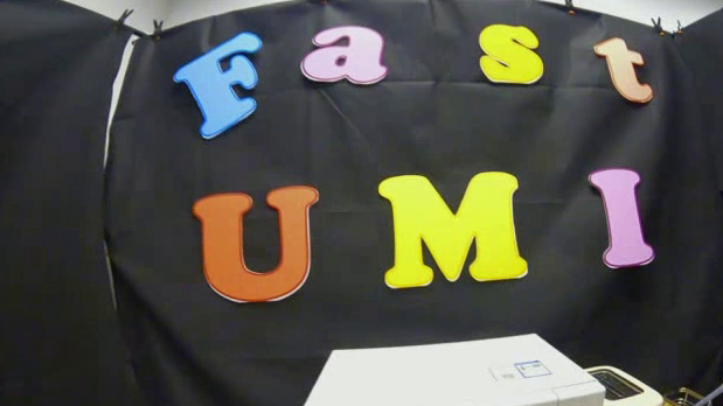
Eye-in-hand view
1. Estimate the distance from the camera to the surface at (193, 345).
Roughly 76.3 cm.
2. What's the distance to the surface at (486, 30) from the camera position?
Roughly 93.1 cm.
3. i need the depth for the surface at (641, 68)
Roughly 88.7 cm.
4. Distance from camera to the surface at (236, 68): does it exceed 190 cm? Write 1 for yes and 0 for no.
0
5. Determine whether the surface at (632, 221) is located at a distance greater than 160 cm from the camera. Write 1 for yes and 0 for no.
0
